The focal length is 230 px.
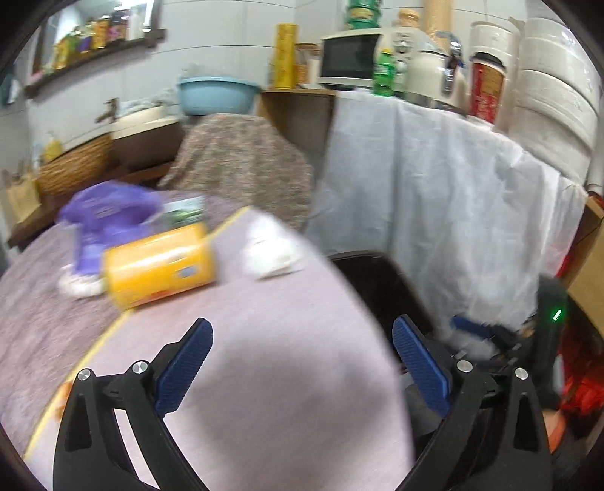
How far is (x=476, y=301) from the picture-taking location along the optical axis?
379mm

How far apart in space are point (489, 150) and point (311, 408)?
0.523m

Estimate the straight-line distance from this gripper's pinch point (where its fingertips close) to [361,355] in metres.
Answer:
0.102

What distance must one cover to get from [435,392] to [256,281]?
0.217 metres

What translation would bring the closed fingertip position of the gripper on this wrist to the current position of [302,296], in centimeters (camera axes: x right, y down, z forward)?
(0.0, 1.1, 11.3)

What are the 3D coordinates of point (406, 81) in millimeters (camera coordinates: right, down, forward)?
(268, -443, 431)

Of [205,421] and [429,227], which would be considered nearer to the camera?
[205,421]

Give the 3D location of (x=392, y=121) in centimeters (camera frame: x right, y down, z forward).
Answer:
(22.7, -33.4, 48.9)

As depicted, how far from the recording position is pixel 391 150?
52.0 centimetres

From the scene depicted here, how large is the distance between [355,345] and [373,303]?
449mm

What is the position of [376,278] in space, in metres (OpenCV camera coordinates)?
(0.191, 0.064, 0.583)

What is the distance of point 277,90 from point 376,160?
65.1cm

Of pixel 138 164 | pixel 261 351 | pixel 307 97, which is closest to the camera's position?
pixel 261 351

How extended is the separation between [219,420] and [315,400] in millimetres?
79

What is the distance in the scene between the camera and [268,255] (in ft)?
0.817

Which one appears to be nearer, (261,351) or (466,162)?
(261,351)

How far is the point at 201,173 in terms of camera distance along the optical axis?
672mm

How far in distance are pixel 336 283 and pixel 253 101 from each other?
83.2cm

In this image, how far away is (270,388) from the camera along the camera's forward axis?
0.165 meters

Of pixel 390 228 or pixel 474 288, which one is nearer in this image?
pixel 474 288

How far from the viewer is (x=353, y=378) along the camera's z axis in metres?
0.176

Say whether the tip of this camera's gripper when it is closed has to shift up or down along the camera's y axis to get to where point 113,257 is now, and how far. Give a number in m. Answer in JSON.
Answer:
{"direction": "up", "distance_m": 0.031}

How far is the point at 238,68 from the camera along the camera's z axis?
859 millimetres

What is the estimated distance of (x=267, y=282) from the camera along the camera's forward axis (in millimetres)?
255

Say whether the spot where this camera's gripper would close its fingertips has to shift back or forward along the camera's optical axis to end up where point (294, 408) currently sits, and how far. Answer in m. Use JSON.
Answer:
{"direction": "forward", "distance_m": 0.022}

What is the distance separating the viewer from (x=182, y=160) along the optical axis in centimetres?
61.2

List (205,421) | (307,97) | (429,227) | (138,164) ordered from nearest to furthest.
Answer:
(205,421) < (429,227) < (138,164) < (307,97)
